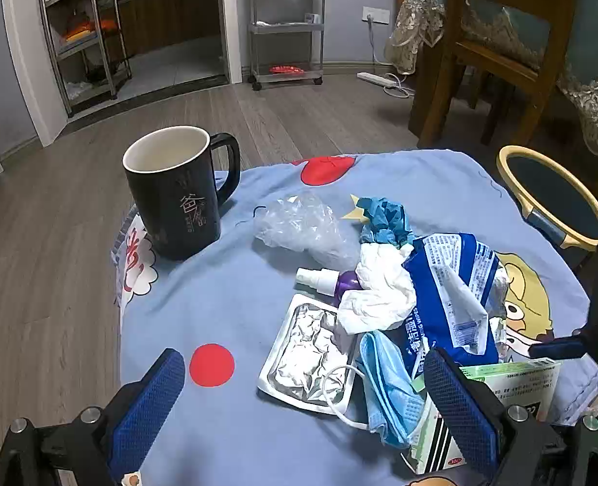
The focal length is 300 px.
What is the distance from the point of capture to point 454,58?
2.186 feet

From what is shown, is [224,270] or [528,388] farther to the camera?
[224,270]

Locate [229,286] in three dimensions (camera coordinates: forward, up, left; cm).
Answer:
(26.8, -4.0, 6.4)

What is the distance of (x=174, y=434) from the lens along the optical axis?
0.173 m

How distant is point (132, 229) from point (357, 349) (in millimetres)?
294

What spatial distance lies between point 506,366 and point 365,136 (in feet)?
3.038

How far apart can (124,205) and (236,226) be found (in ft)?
1.970

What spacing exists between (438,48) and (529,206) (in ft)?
2.220

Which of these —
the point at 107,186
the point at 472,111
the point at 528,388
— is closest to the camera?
the point at 528,388

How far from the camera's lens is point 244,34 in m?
1.203

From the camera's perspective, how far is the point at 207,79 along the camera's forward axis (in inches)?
58.92

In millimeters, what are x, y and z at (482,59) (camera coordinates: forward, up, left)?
(565, 495, -471)

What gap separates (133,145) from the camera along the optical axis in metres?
0.236

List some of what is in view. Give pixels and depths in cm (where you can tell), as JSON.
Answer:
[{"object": "clear plastic bag", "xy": [303, 229]}, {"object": "foil tray", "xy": [307, 361], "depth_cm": 21.1}, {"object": "wooden chair", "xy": [510, 68], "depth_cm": 49.7}, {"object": "black mug", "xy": [176, 195], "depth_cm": 23.2}, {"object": "white tissue", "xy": [381, 288], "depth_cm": 22.5}, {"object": "blue cartoon cloth", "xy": [230, 293], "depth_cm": 26.3}]

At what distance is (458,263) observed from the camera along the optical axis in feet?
0.721

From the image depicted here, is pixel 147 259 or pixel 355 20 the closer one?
pixel 147 259

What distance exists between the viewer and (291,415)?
19.1cm

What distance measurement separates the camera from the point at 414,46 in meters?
0.763
